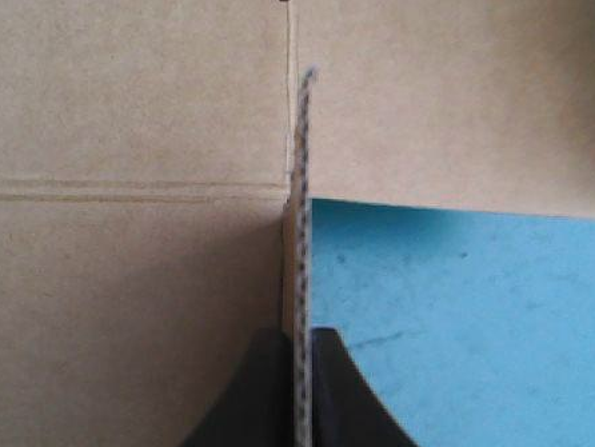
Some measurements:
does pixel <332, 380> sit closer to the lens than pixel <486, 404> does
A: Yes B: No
A
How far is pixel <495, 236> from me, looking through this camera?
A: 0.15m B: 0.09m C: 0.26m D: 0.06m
C
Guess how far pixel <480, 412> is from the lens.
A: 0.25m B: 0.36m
A
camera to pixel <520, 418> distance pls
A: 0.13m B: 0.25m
B
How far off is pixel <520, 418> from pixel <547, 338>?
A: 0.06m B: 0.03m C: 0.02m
B
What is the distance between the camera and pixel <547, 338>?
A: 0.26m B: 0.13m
A
